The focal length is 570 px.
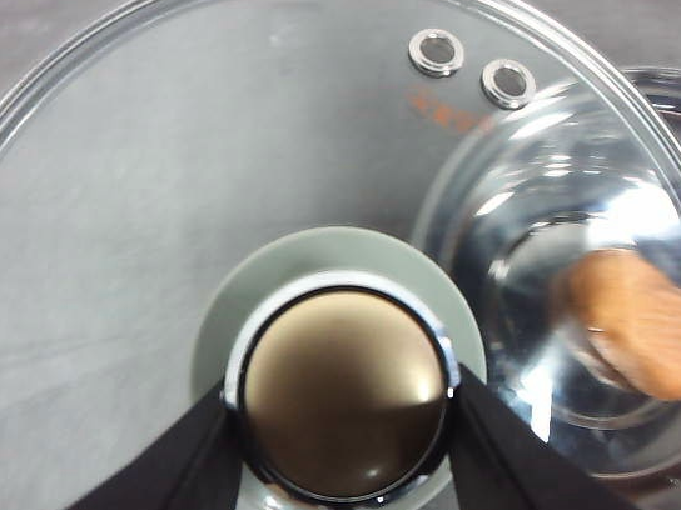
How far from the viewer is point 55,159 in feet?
1.52

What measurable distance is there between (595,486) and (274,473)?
53 millimetres

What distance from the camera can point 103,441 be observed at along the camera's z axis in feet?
1.36

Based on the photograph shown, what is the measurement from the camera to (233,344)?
11.8 centimetres

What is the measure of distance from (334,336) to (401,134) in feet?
1.18

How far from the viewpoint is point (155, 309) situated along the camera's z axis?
1.416 ft

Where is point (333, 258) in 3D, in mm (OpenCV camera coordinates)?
(-1, 1, 118)

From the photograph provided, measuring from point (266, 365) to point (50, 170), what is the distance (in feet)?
1.40

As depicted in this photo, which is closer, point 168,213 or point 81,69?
point 81,69

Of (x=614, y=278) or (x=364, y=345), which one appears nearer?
(x=364, y=345)

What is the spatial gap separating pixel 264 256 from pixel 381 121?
1.131 feet

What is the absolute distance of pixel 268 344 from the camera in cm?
10.6

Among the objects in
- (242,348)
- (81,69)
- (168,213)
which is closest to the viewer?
(242,348)

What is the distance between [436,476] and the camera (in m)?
0.11

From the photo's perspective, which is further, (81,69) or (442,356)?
(81,69)

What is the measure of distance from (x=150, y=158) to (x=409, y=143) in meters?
0.21

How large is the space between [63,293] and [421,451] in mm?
404

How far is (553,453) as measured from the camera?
8.8cm

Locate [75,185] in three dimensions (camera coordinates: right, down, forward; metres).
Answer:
(-0.209, -0.055, 0.457)

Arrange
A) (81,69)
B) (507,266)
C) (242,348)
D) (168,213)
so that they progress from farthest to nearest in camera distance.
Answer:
(168,213)
(507,266)
(81,69)
(242,348)

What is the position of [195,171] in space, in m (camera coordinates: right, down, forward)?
(-0.114, -0.066, 0.452)

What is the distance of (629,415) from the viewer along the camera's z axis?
35.3 cm

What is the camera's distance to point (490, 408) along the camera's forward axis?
10.3 centimetres
